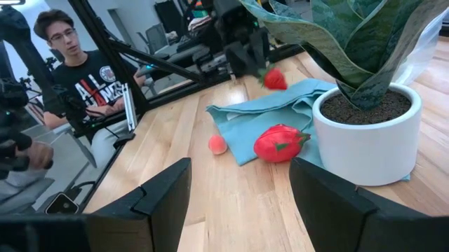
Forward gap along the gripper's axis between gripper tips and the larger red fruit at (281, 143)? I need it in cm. 17.1 cm
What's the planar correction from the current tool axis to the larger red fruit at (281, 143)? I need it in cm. 6.7 cm to the right, 6.7 cm down
